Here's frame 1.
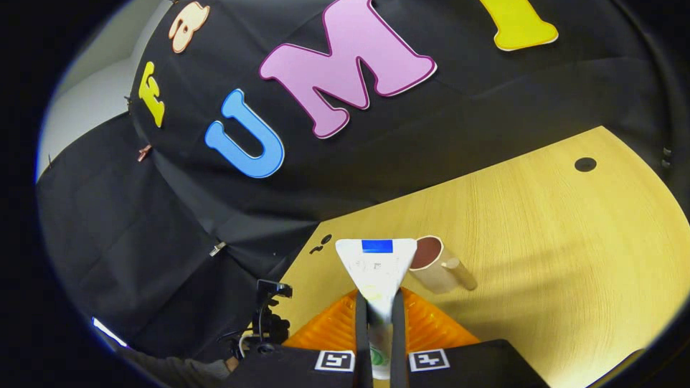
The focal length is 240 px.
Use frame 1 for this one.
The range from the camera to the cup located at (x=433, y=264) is thirty-two centimetres.
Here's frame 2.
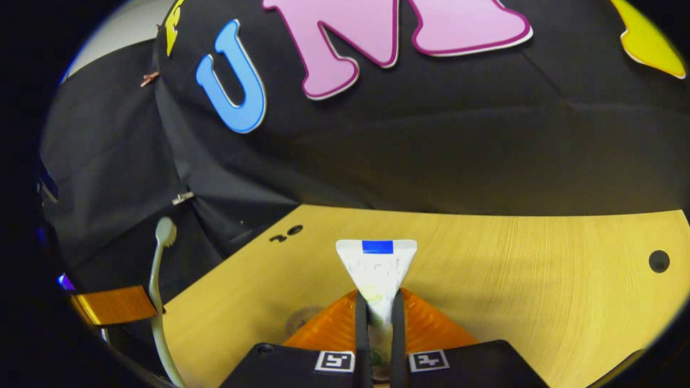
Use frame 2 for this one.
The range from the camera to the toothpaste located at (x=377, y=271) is thirteen centimetres.
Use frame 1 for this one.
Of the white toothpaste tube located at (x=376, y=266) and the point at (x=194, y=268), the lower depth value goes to the white toothpaste tube located at (x=376, y=266).
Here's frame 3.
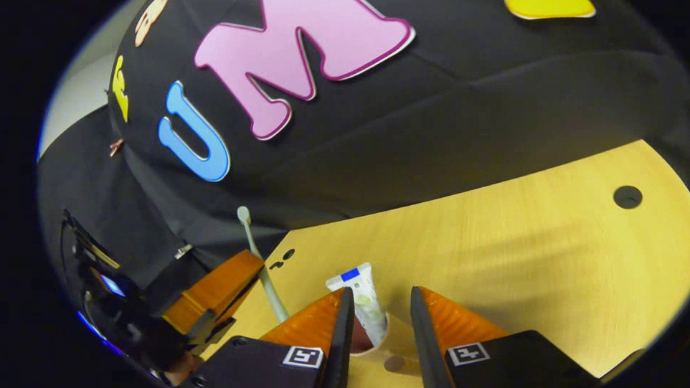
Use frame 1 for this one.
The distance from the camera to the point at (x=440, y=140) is fifty-five centimetres.
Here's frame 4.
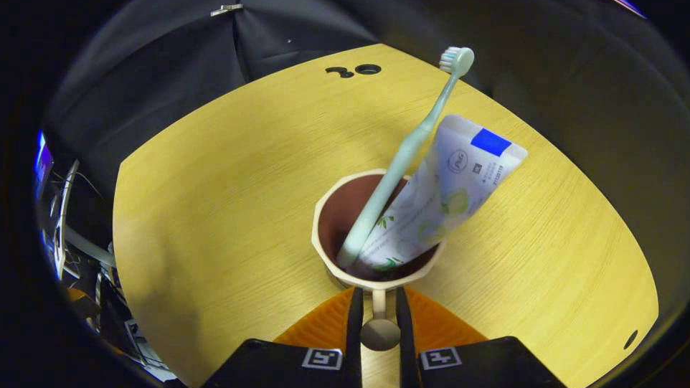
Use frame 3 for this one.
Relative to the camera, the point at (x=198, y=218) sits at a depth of ninety-one centimetres.
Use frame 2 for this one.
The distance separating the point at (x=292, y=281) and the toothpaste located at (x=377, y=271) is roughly forty centimetres.
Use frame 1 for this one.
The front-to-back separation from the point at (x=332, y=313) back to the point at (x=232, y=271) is ninety-five centimetres.
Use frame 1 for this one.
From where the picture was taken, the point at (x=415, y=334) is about eight centimetres away.
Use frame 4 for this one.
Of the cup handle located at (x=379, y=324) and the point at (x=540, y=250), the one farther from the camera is the point at (x=540, y=250).
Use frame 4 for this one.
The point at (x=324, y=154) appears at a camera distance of thirty-two centimetres.
